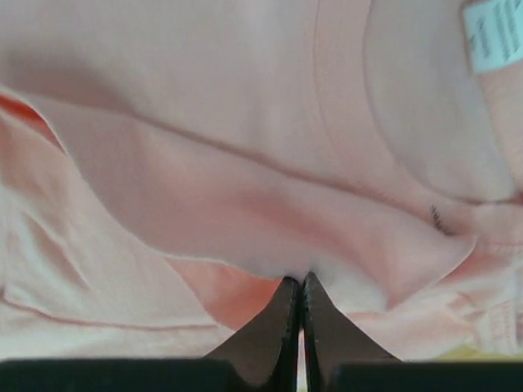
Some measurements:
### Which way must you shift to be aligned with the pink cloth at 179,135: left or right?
Left.

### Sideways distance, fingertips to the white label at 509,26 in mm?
Best guess: 79 mm to the right.

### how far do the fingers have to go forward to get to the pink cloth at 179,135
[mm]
The pink cloth at 179,135 is 58 mm ahead.

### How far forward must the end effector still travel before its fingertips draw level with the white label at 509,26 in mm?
Approximately 84 mm.

